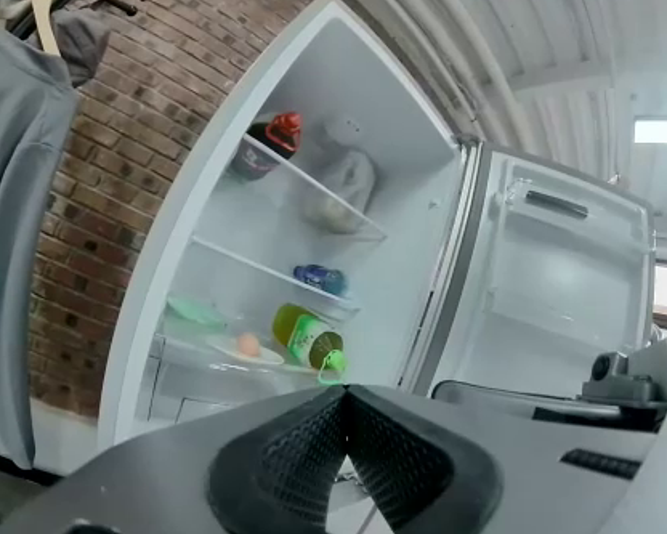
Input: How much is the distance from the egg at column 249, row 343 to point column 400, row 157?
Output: 58.4 centimeters
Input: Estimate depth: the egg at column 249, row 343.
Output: 42.7 centimeters
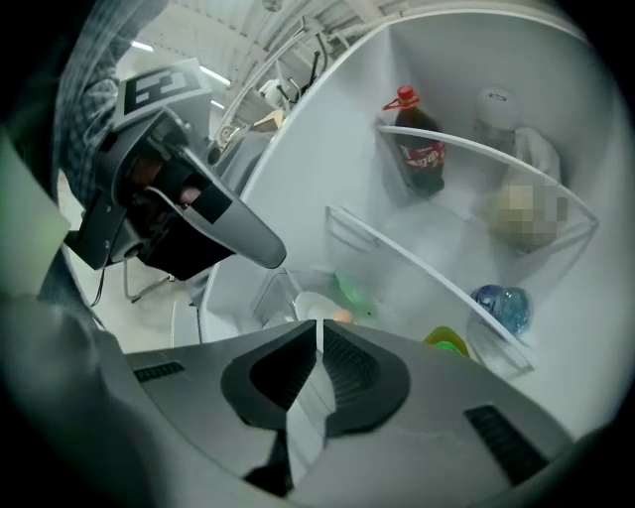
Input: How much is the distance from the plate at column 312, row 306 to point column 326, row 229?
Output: 17.1 centimeters
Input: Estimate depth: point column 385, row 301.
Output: 43.8 centimeters
